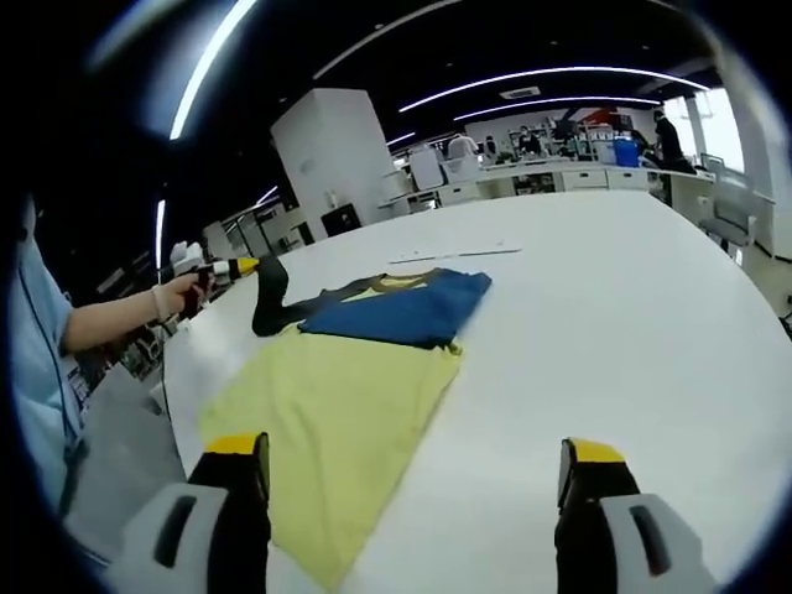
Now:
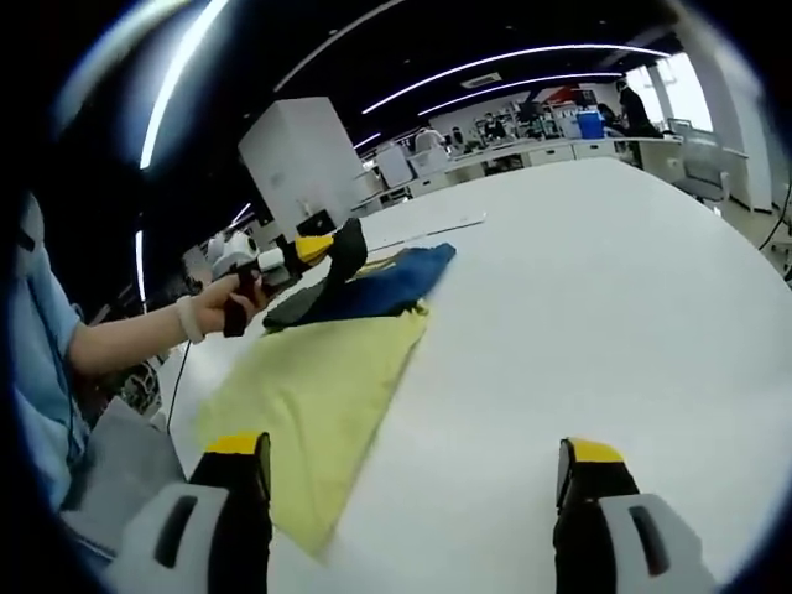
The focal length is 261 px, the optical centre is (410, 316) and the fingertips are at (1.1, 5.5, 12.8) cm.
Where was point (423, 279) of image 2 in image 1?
[457, 310]
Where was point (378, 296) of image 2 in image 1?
[406, 320]
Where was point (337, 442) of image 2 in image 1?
[358, 480]
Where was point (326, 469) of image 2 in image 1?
[346, 509]
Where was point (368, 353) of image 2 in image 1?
[394, 386]
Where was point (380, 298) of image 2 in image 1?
[409, 324]
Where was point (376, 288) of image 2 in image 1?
[405, 311]
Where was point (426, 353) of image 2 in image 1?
[458, 396]
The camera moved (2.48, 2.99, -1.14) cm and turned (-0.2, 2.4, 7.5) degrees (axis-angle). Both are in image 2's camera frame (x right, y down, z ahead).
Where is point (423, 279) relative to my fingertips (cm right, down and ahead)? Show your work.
Same point in image 1: (457, 310)
Lens distortion: small
With the camera's turn undone = (457, 310) rotated by (0.2, -2.4, -7.5) degrees = (445, 304)
Parallax in y = 304 − 279 = 25 px
Pixels from centre = 304 − 316 = -12 px
Depth = (focal length × move down − pixels from centre × move ahead) ÷ parallax = (261 × 2.99 − (-12) × (-1.14)) ÷ 25 = (780.39 − 13.68) ÷ 25 = 766.71 ÷ 25 = 30.7 cm
Right of the camera ≈ 1.5 cm
Down from the camera ≈ -4.5 cm
From the fingertips = (right, down, depth) − fingertips = (1.5, -4.5, 30.7) − (1.1, 5.5, 12.8) = (0.4, -10.0, 17.9) cm
Is that point where the fingertips would close? no
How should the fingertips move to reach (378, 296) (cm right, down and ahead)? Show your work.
Same point in image 1: (406, 320)
Lens distortion: small
With the camera's turn undone = (406, 320) rotated by (0.2, -2.4, -7.5) degrees = (396, 320)
Parallax in y = 320 − 296 = 24 px
Pixels from centre = 320 − 316 = 4 px
Depth = (focal length × move down − pixels from centre × move ahead) ÷ parallax = (261 × 2.99 − 4 × (-1.14)) ÷ 24 = (780.39 − (-4.56)) ÷ 24 = 784.95 ÷ 24 = 32.7 cm
Right of the camera = (x − centre x) × depth ÷ focal length = (378 − 410) × 32.7 ÷ 261 = -4.0 cm
Down from the camera = (y − centre y) × depth ÷ focal length = (296 − 316) × 32.7 ÷ 261 = -2.5 cm
From the fingertips = (right, down, depth) − fingertips = (-4.0, -2.5, 32.7) − (1.1, 5.5, 12.8) = (-5.1, -8.0, 19.9) cm
Is that point where the fingertips would close? no
